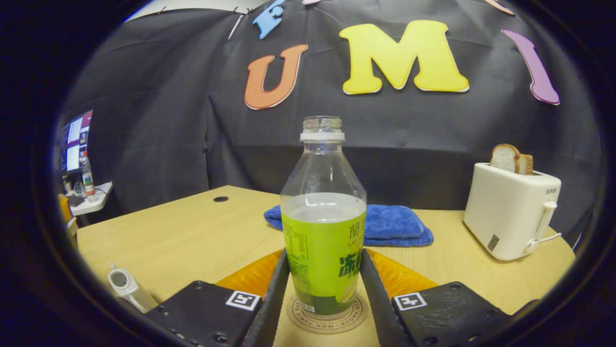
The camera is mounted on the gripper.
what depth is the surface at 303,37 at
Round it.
Approx. 0.56 meters.
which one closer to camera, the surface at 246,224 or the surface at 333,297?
The surface at 333,297.
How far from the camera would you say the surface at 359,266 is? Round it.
Approx. 0.12 meters.
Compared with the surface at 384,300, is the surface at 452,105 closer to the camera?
No.
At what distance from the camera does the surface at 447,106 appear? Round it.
Approx. 0.33 meters.
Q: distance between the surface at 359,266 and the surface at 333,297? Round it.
Approx. 0.04 meters.
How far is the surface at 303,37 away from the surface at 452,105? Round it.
Approx. 0.63 meters.
